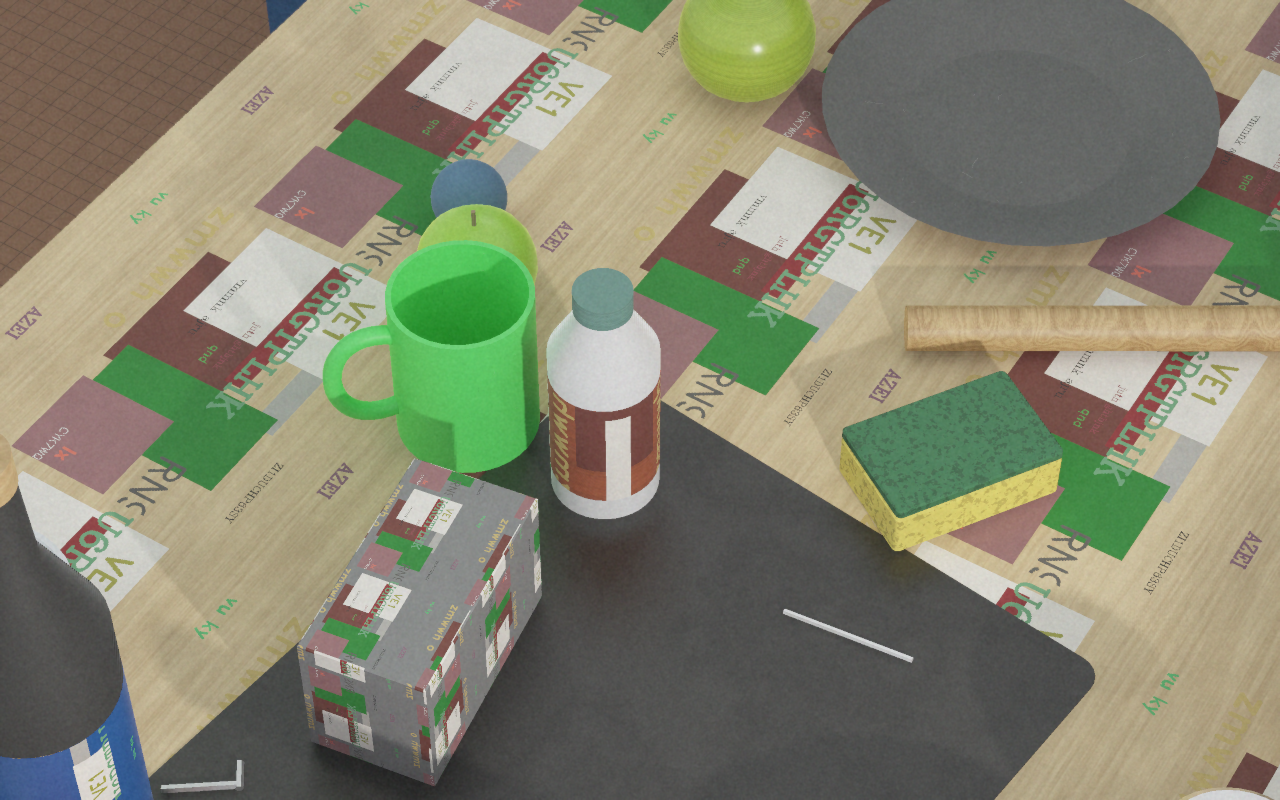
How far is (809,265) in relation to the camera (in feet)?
5.262

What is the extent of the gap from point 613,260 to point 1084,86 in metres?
0.309

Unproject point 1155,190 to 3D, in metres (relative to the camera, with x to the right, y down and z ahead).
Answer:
(0.290, -0.118, 1.621)

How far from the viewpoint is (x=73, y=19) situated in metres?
3.119

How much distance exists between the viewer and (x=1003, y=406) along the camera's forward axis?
149.0cm

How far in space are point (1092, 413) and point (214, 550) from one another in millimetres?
467

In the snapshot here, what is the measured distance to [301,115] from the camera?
1.684 meters

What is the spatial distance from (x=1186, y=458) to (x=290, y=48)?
1.935 ft

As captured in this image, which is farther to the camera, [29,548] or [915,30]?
[915,30]

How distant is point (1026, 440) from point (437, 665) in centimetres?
34.2

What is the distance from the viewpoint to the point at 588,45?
1.724 m

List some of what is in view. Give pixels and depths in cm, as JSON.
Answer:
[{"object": "bottle", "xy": [604, 400], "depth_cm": 141.4}, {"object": "mug", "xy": [454, 384], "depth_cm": 145.2}]

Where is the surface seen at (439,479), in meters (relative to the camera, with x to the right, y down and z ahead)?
(-0.097, 0.039, 1.399)

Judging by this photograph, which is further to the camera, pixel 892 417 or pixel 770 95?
pixel 770 95

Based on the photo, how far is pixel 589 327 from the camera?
4.580 feet

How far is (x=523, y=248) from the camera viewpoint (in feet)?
5.063

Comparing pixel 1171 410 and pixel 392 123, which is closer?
pixel 1171 410

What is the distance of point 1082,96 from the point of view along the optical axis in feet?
5.540
